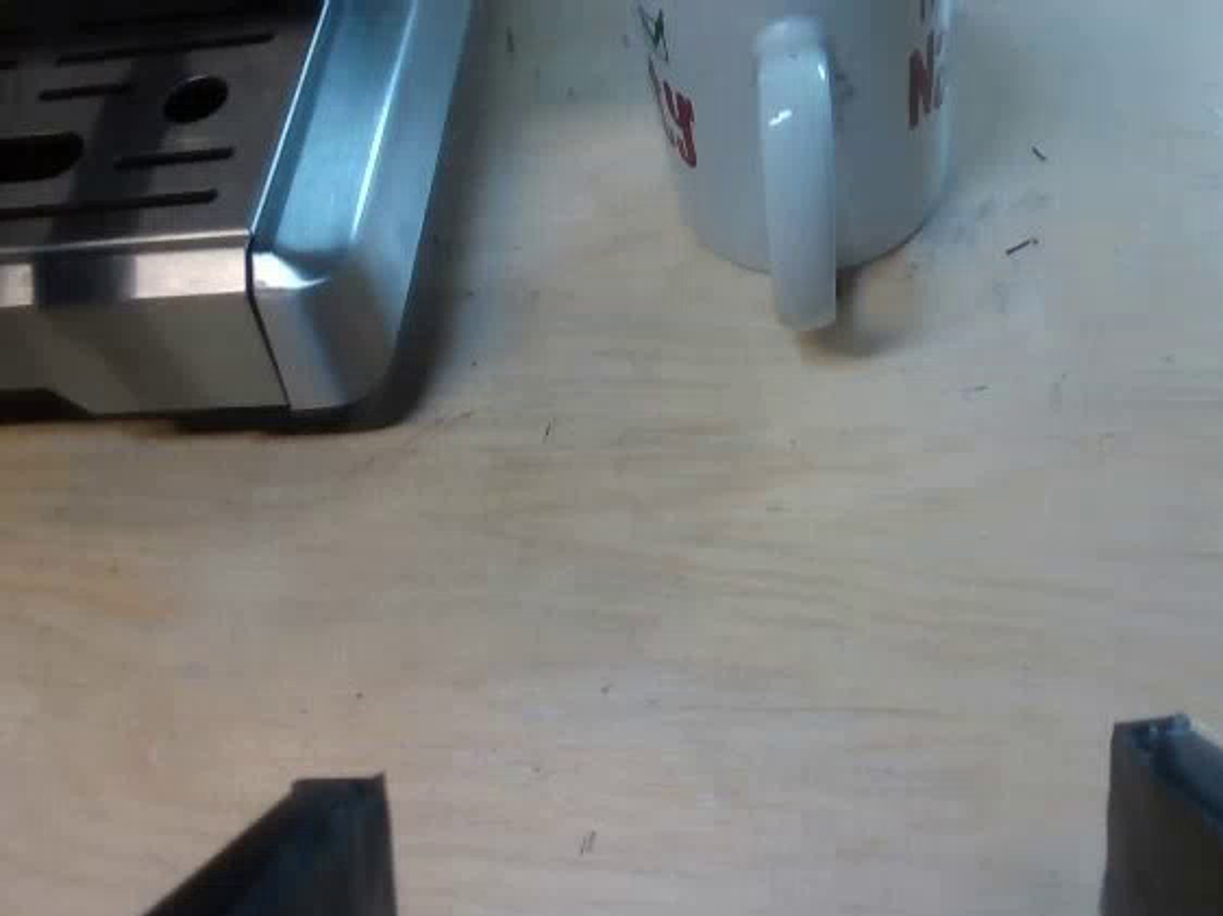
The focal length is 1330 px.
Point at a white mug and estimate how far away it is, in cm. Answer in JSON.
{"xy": [806, 131], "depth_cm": 29.8}
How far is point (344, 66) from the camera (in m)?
0.368
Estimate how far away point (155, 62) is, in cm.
37.6
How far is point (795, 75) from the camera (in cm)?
29.8
